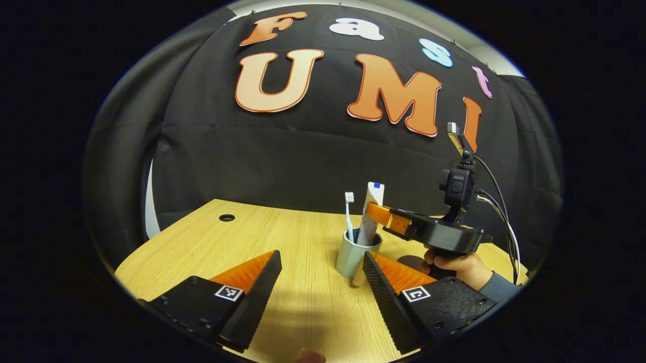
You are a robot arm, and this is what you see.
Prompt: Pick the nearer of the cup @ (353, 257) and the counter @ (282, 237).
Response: cup

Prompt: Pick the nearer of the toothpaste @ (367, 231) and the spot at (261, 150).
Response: toothpaste @ (367, 231)

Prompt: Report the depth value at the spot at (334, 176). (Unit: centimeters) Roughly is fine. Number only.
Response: 59

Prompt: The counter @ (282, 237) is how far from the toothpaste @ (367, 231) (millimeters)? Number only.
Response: 271

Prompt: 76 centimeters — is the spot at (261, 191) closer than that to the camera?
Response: Yes

